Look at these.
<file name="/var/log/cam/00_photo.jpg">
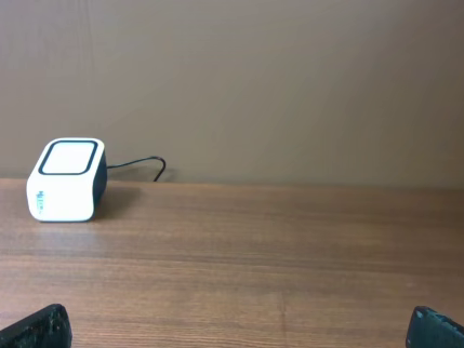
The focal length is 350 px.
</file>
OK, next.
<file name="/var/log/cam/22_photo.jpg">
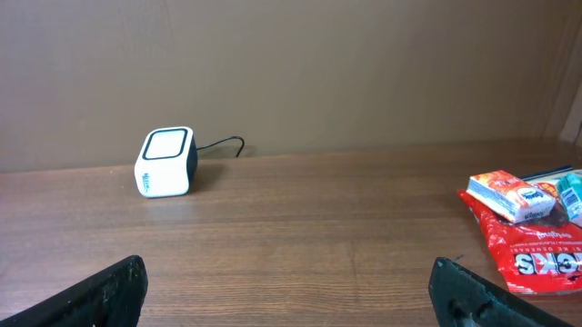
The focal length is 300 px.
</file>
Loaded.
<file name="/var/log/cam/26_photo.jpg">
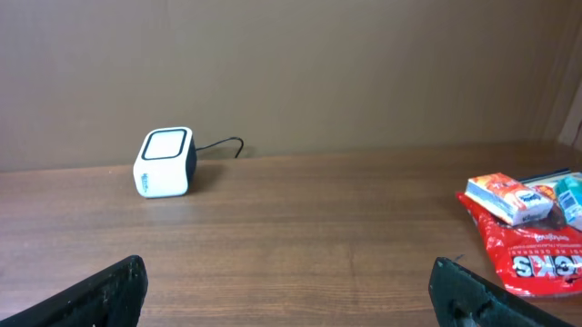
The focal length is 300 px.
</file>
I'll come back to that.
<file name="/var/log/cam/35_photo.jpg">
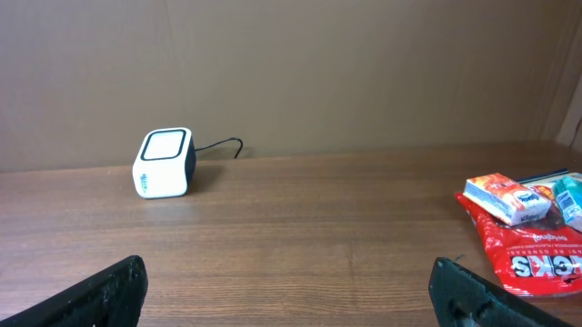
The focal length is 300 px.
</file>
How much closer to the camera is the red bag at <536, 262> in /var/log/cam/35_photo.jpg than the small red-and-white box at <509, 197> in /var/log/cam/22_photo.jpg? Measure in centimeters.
4.9

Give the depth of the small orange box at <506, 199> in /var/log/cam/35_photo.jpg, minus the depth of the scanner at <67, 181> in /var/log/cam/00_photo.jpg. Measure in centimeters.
-13.0

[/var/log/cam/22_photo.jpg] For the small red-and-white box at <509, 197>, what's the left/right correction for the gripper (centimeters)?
25.8 right

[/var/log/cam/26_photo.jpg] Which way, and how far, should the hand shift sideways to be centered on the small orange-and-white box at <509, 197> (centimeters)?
26.1 right

